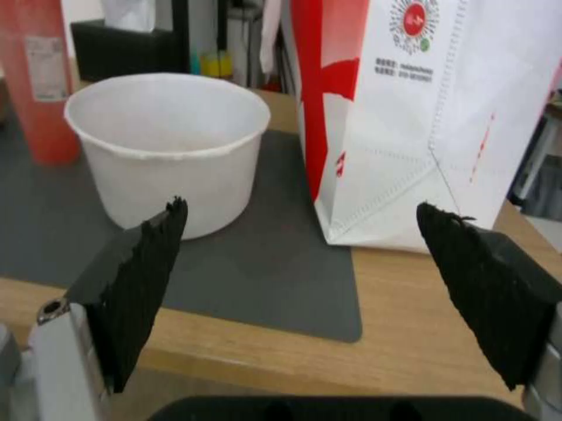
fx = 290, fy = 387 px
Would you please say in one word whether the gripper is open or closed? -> Open
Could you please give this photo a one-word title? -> Tabletop
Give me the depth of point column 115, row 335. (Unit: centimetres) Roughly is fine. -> 8 cm
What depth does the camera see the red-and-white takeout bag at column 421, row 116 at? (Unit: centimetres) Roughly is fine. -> 28 cm
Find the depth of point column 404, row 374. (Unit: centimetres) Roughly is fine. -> 24 cm
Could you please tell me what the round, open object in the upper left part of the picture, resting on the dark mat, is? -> A white plastic bowl
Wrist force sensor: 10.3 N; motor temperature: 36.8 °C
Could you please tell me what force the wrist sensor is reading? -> 10.3 N
